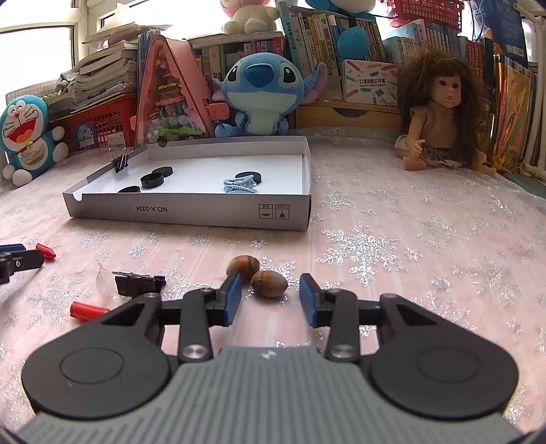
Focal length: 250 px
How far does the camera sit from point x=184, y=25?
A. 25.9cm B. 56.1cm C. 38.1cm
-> B
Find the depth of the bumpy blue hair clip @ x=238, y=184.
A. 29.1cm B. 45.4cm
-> A
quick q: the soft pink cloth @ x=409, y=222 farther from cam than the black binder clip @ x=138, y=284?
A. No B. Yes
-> B
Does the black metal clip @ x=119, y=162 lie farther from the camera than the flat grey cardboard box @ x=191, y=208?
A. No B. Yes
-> B
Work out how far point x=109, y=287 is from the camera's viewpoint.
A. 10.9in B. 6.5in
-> B
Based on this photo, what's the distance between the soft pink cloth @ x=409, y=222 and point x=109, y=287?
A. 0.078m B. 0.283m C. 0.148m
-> B
